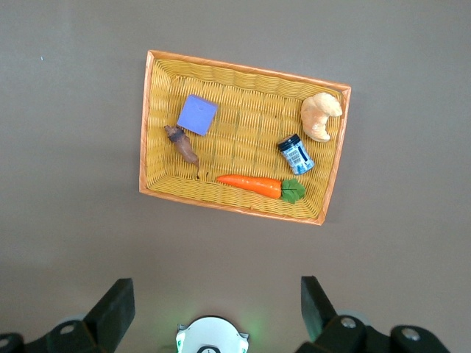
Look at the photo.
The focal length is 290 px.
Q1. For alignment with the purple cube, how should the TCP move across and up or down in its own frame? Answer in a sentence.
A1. Shift it 5.9 centimetres to the left and 14.0 centimetres up.

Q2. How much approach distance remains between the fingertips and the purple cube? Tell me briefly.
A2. Close to 40.4 centimetres.

